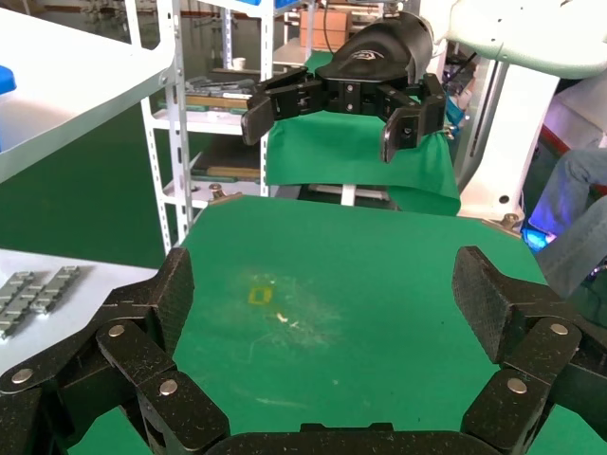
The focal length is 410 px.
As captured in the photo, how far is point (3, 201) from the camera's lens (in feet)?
7.302

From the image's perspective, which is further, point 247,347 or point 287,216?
point 287,216

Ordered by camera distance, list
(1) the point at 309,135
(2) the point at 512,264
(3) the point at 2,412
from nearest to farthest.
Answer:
(3) the point at 2,412, (2) the point at 512,264, (1) the point at 309,135

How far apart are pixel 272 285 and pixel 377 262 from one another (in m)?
0.182

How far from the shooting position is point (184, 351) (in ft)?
1.636

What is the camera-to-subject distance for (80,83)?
503 mm

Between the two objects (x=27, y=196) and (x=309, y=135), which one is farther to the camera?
(x=27, y=196)

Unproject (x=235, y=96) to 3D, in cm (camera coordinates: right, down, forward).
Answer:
(-27.5, -52.9, 166.1)

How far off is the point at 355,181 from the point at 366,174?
0.045 m

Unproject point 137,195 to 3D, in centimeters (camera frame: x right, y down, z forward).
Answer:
(-96.3, -18.4, 237.2)

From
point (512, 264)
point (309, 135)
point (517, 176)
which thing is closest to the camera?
point (512, 264)

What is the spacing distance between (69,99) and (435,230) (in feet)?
2.036

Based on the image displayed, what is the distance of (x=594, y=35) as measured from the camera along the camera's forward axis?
0.505 meters

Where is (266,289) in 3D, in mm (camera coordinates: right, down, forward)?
(-55, 91, 603)

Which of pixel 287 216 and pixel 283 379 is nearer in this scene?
pixel 283 379

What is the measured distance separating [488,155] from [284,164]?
1.078 m

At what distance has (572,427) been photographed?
0.459m

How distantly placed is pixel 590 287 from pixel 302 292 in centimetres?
207.9

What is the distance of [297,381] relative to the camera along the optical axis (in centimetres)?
47.8

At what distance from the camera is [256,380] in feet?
1.556

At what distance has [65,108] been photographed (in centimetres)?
43.5

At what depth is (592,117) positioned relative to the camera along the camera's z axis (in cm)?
319.9

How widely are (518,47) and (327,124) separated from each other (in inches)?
34.23
